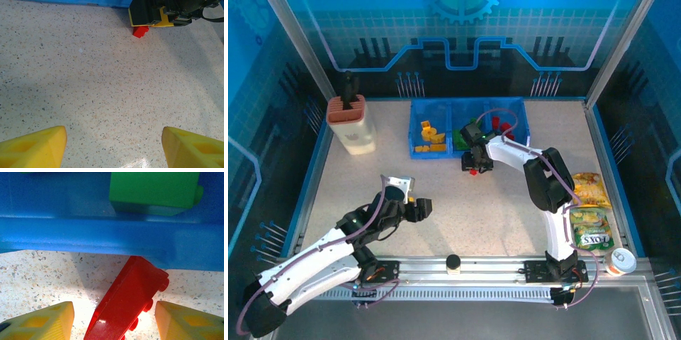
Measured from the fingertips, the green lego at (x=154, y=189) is 7.4 cm away.
